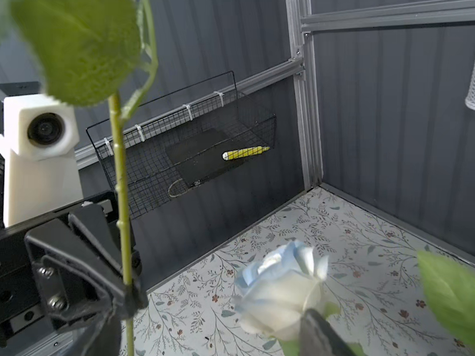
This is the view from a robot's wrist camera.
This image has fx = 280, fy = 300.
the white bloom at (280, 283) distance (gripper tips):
94 mm
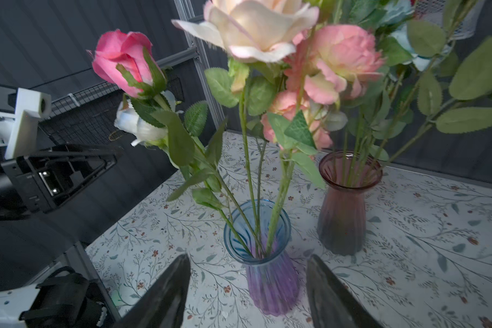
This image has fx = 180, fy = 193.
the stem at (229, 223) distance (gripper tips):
185 mm
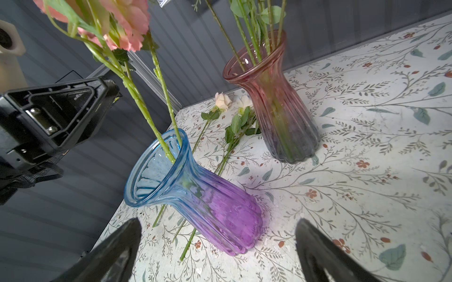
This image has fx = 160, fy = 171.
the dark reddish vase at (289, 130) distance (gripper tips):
225 mm
